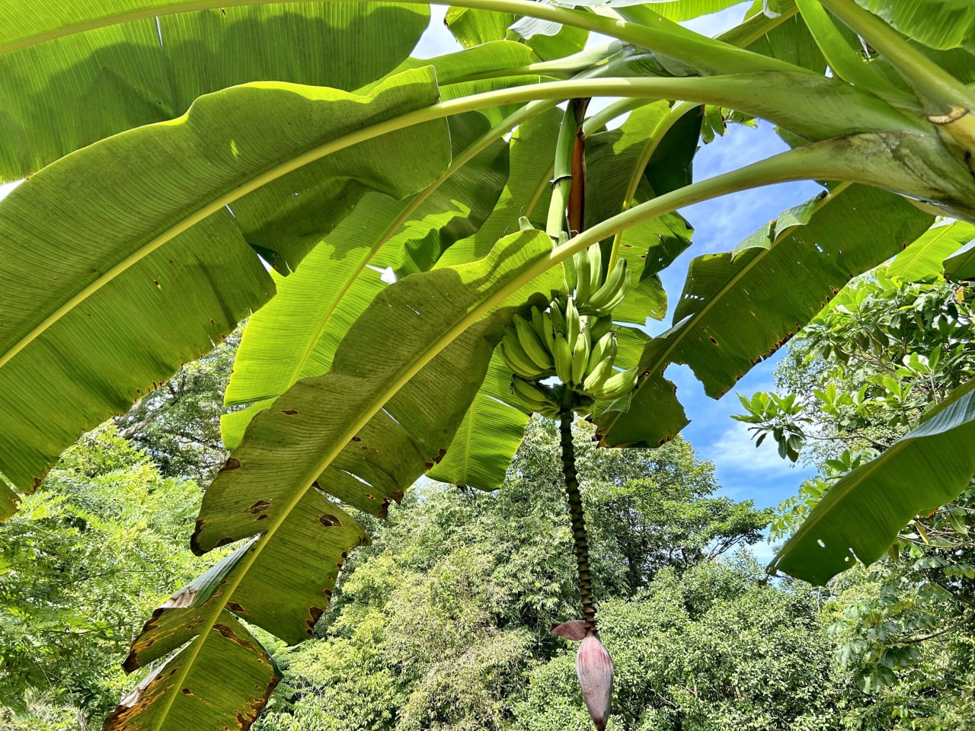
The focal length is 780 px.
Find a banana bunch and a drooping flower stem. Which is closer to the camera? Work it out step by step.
Banana bunch: at (564, 359), depth ≈ 171.6 cm
Drooping flower stem: at (577, 521), depth ≈ 148.4 cm
Compare the depths: 148.4 < 171.6
Answer: drooping flower stem
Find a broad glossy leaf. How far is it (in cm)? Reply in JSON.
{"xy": [362, 424], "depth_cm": 187.9}
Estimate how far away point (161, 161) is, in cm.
159.1
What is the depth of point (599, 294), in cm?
185.6
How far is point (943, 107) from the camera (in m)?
1.32
